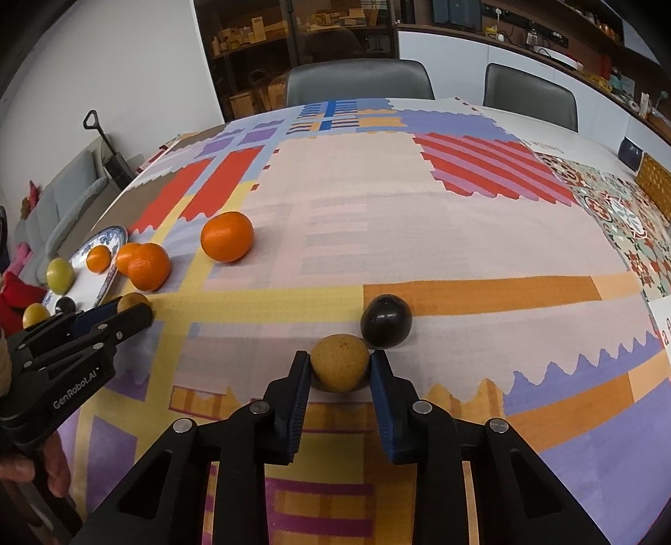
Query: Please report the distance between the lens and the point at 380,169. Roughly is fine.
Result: 25 centimeters
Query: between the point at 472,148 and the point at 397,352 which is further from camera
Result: the point at 472,148
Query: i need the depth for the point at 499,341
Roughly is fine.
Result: 12 centimeters
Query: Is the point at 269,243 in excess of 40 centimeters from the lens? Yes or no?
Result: no
